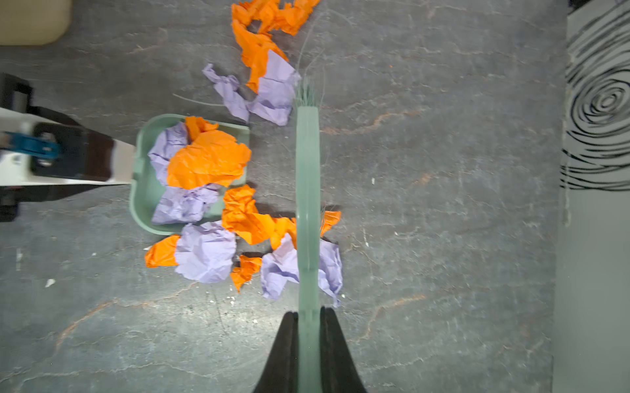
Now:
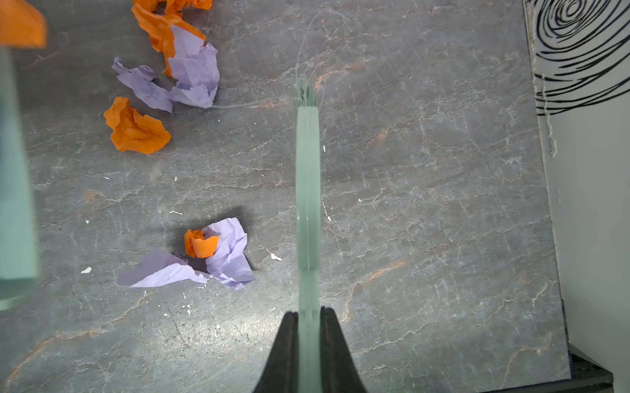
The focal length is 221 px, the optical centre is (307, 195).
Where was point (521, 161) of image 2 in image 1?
[539, 227]
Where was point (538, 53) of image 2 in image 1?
[569, 131]
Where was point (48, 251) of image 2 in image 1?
[118, 224]
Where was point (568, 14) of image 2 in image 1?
[602, 105]
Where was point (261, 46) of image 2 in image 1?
[334, 77]
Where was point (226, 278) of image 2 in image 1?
[269, 279]
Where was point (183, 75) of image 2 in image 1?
[267, 93]
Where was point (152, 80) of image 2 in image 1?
[236, 89]
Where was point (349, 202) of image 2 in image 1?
[386, 233]
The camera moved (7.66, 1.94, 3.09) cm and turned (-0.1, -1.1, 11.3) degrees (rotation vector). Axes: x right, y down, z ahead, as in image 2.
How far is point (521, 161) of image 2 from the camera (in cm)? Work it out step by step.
Match in image 1: (539, 227)
Lens distortion: small
With the camera's turn undone = (539, 227) rotated by (0.1, 1.1, -11.3) degrees = (550, 180)
Disparity in x = 550 - 521 = 29 px
Pixels from centre = 550 - 307 = 243 px
Depth = (focal length * move right - pixels from centre * move ahead) / disparity = (221 * 7.66 - 243 * 3.09) / 29 = (1692.86 - 750.87) / 29 = 941.99 / 29 = 32.5 cm
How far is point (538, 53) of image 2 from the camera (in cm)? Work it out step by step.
Match in image 1: (569, 131)
Lens distortion: small, but non-square pixels can throw off triangulation
Depth ~ 38.9 cm
